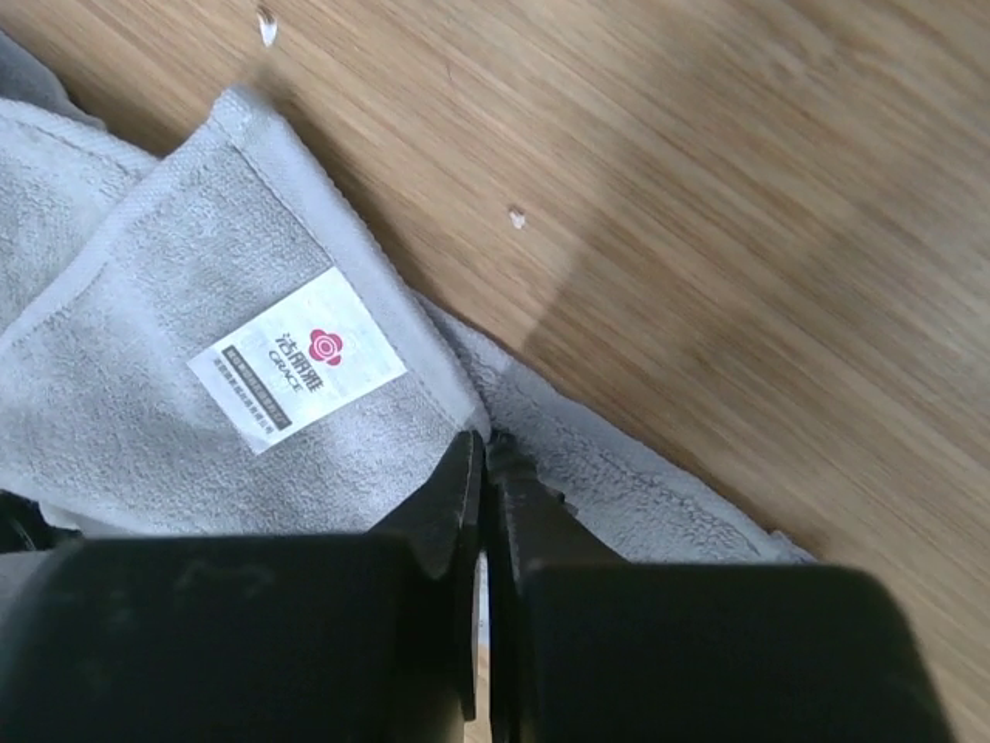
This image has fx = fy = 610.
[request] Compared to 2.4 in, is the small white label at (314, 352) wider?
(a) Yes
(b) No
[reply] b
[request] what's the real distance the towel at (166, 277) to the small white label at (314, 352)
(a) 3.5 in
(b) 0.8 in
(c) 1.7 in
[reply] c
[request] If I'm looking through this camera, how far away is the small white label at (314, 352)?
(a) 5.8 in
(b) 1.7 in
(c) 0.9 in
(d) 3.1 in
[reply] a
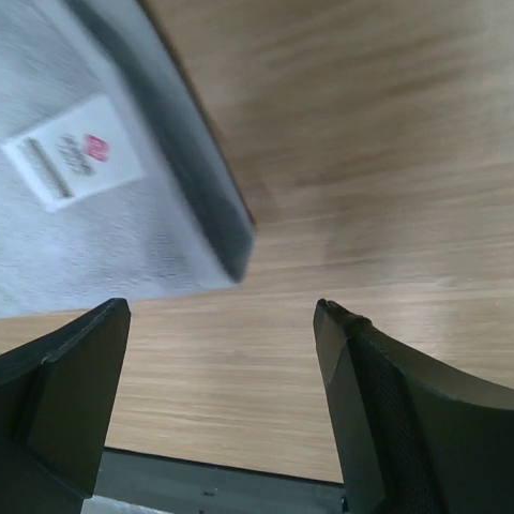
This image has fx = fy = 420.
[request] If I'm looking through this camera, how far away is the small white label at (77, 155)?
(a) 10.1 in
(b) 23.9 in
(c) 6.6 in
(d) 15.5 in
[reply] c
